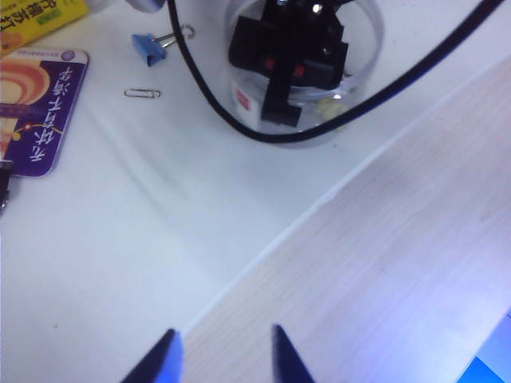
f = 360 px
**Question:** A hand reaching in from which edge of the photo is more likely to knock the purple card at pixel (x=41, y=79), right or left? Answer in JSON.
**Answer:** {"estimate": "left"}

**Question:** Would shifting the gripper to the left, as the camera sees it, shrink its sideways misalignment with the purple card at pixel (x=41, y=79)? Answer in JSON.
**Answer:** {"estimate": "yes"}

